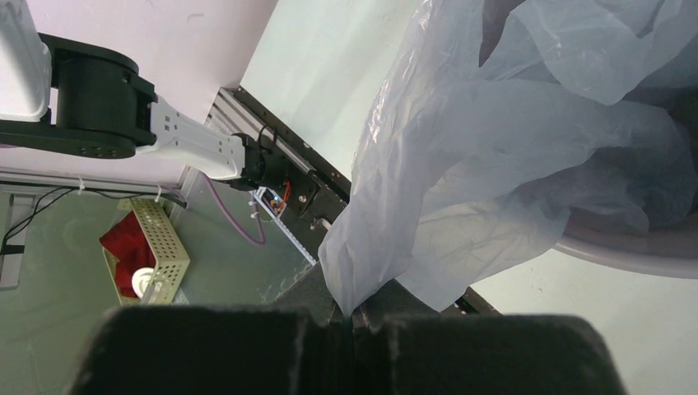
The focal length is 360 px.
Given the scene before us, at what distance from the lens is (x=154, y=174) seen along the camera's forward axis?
85.8 cm

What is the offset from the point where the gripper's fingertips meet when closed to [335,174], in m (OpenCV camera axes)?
(-0.027, -0.057, 0.473)

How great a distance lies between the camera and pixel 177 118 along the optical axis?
0.41m

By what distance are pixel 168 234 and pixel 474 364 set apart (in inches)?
38.05

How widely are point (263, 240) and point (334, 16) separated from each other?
1.467 feet

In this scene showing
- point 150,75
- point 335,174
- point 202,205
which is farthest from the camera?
point 202,205

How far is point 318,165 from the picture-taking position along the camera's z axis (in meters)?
0.65

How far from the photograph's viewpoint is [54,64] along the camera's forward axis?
0.30m

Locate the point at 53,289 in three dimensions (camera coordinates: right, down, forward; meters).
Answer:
(-1.464, 0.450, 1.723)

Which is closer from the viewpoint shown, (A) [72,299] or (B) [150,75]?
(B) [150,75]

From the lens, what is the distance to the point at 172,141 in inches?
15.78

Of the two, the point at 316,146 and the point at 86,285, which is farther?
the point at 86,285

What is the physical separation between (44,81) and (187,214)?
645 mm

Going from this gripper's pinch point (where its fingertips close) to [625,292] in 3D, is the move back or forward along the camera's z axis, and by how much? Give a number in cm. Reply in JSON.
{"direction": "forward", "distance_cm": 22.3}

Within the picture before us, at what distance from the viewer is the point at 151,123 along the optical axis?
0.36 metres

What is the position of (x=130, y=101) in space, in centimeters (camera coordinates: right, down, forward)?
(-21.2, -9.2, 33.6)

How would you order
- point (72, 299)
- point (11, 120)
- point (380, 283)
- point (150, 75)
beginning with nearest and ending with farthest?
point (380, 283)
point (11, 120)
point (150, 75)
point (72, 299)

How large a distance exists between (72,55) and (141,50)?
1.462 ft

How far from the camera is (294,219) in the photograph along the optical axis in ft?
2.17

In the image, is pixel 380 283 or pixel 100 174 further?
pixel 100 174

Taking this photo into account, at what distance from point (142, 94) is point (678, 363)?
0.59 metres

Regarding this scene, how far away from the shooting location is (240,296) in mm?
735

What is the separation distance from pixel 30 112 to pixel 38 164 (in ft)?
1.82

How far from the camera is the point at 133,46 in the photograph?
0.68m

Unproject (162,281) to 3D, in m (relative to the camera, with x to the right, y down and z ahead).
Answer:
(-0.441, 0.194, 0.821)

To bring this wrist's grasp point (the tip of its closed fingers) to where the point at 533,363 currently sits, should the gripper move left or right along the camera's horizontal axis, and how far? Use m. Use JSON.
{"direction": "right", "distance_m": 0.017}

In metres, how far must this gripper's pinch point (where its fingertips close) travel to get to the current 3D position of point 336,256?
0.05
